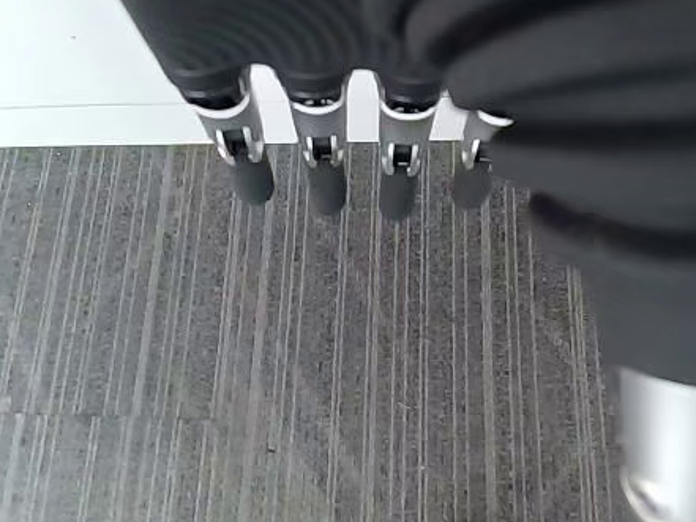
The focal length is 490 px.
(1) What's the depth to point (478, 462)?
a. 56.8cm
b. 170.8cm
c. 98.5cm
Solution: a.
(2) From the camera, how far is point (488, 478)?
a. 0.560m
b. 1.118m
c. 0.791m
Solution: a.
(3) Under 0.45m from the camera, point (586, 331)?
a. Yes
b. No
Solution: b.
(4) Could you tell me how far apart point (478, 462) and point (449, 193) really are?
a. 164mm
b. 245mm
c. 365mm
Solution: c.
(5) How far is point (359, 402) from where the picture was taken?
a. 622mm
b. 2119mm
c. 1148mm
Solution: a.
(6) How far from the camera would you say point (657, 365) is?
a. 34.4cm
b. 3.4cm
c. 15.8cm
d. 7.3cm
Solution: d.
